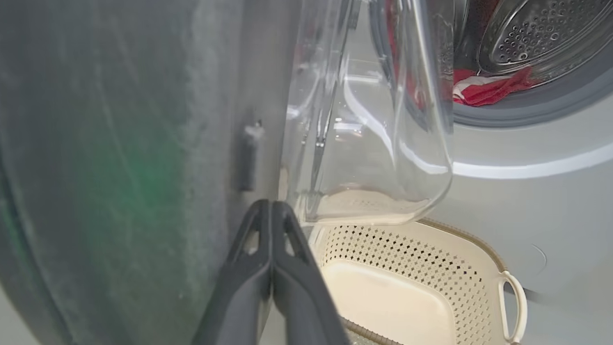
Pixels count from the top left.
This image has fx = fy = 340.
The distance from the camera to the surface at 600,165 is 44 centimetres.
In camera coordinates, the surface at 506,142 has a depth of 48 centimetres.
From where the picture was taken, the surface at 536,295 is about 66 centimetres away.
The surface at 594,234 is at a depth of 51 centimetres.
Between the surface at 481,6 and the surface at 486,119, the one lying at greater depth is the surface at 481,6.
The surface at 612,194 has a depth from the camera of 46 centimetres.
